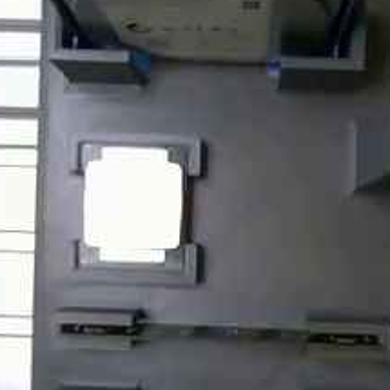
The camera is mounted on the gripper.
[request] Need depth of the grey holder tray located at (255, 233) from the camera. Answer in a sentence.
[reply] Looking through the camera, the grey holder tray located at (255, 233) is about 32.1cm away.
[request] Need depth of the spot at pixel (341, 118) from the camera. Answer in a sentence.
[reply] Looking through the camera, the spot at pixel (341, 118) is about 32.3cm away.
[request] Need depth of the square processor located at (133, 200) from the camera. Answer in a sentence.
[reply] Looking through the camera, the square processor located at (133, 200) is about 31.3cm away.
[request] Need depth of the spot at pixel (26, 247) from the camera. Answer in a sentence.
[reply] Looking through the camera, the spot at pixel (26, 247) is about 33.9cm away.
